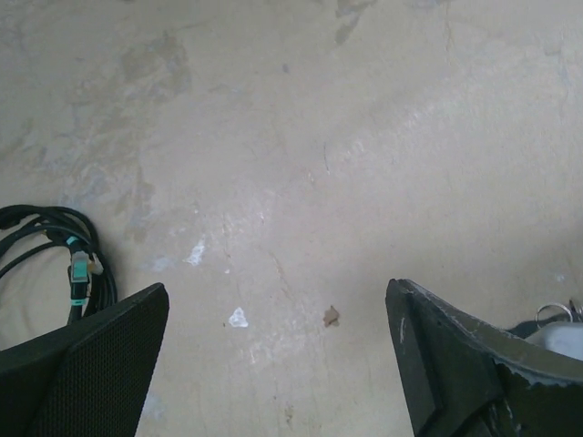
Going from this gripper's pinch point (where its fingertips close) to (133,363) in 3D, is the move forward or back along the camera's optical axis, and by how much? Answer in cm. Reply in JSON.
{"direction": "back", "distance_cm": 3.6}

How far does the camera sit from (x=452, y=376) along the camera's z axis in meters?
0.091

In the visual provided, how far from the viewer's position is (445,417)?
3.70 inches

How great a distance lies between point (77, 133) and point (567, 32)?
47.0 centimetres

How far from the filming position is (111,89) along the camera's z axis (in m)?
0.419

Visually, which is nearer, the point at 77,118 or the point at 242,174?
the point at 242,174

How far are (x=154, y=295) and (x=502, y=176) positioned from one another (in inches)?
11.17

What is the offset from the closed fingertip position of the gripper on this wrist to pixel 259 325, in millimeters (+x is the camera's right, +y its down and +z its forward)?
(-24, 65, 184)

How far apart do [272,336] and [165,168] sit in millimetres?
190

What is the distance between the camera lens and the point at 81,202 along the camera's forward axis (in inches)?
15.77

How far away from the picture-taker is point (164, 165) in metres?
0.385

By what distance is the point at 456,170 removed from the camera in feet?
1.040

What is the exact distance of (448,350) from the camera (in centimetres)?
9.3

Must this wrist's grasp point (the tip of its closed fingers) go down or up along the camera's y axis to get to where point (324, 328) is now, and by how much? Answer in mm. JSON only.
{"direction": "down", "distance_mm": 64}

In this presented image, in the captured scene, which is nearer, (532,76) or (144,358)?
(144,358)

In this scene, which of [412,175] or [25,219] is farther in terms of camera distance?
[25,219]

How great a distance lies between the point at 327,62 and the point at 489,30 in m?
0.142

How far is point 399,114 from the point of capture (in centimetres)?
33.8

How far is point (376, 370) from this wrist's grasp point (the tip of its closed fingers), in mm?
194

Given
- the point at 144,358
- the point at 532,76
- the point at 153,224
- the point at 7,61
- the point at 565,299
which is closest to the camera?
the point at 144,358

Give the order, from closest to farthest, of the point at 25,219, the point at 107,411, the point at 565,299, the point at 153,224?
the point at 107,411, the point at 565,299, the point at 153,224, the point at 25,219

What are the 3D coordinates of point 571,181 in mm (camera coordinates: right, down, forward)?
(216, -28, 294)

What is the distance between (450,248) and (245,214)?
176mm

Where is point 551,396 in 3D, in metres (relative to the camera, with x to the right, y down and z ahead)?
(0.038, 0.026, 0.055)

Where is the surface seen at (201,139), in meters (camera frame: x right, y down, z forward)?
(-0.086, -0.076, 0.380)

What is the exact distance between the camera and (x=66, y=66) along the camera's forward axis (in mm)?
441

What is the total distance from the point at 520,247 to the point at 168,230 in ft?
0.987
